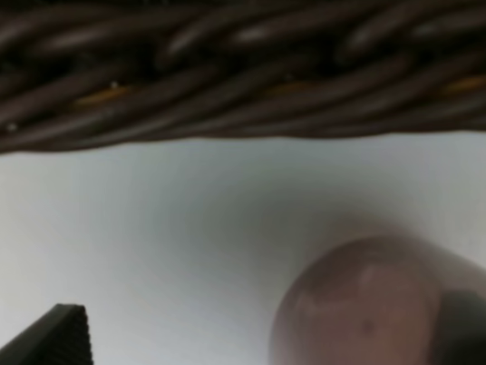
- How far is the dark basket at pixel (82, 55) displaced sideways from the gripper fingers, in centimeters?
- Left by 2.3 centimeters.
